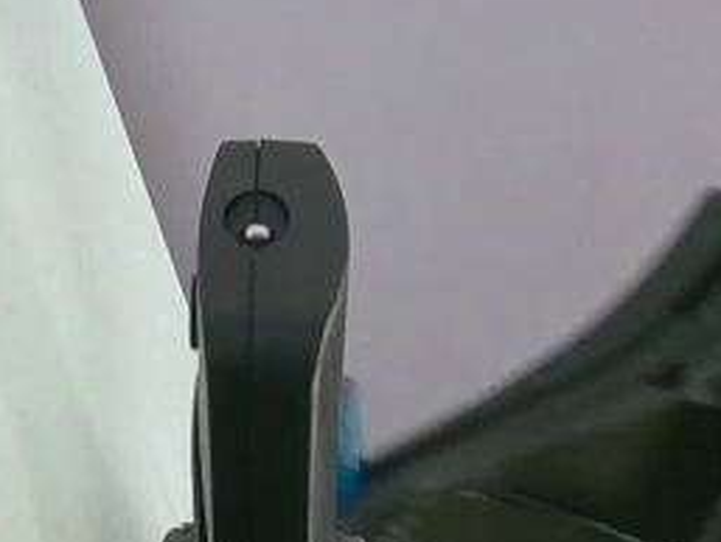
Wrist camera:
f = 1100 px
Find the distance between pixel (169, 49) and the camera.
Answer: Approximately 83.1 cm.
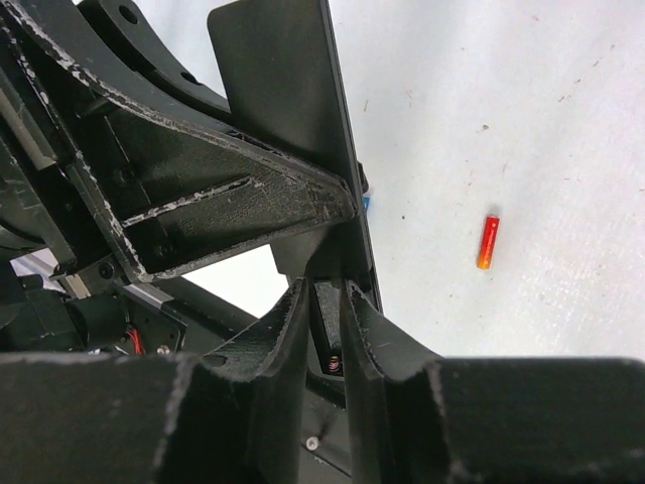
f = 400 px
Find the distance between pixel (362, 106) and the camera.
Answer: Approximately 35.9 cm.
